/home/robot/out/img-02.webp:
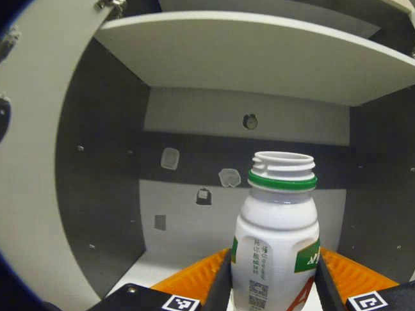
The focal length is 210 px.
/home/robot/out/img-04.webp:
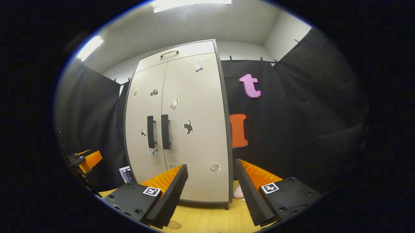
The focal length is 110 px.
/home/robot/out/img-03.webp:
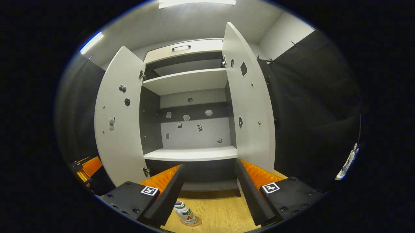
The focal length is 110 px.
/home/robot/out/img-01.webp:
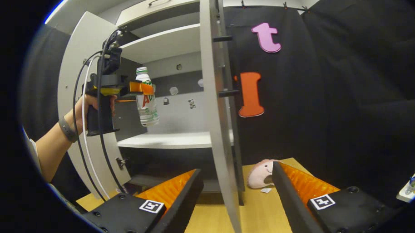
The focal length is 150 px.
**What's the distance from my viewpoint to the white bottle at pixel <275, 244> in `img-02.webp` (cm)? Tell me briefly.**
Maybe 9.0 centimeters.

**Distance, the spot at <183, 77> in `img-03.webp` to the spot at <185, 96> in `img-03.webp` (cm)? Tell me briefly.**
Roughly 27.2 centimeters.

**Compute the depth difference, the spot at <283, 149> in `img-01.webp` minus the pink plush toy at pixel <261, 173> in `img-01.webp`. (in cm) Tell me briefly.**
The spot at <283, 149> in `img-01.webp` is farther by 30.8 centimeters.

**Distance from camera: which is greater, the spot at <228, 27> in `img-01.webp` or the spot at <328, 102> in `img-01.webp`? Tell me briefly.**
The spot at <228, 27> in `img-01.webp` is the more distant one.

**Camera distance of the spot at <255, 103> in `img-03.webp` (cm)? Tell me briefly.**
The depth is 22.0 centimeters.

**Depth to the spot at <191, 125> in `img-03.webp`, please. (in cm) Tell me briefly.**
About 74.1 centimeters.

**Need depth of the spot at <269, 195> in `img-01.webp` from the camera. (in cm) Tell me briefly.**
I'd say 53.4 centimeters.

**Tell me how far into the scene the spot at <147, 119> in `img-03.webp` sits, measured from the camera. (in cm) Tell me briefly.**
About 56.3 centimeters.

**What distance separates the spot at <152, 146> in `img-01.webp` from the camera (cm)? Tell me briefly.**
It's roughly 52.6 centimeters from the lens.

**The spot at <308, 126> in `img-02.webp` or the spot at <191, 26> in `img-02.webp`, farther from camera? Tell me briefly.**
the spot at <308, 126> in `img-02.webp`

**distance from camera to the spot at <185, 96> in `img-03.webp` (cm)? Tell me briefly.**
Its depth is about 75.6 centimeters.

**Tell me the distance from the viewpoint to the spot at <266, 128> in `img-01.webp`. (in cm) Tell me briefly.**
The camera is 89.0 centimeters from the spot at <266, 128> in `img-01.webp`.

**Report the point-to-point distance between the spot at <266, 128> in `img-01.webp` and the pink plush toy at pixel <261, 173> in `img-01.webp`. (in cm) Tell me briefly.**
Just about 39.9 centimeters.

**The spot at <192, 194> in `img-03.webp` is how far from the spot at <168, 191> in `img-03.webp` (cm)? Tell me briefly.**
The distance is about 62.9 centimeters.

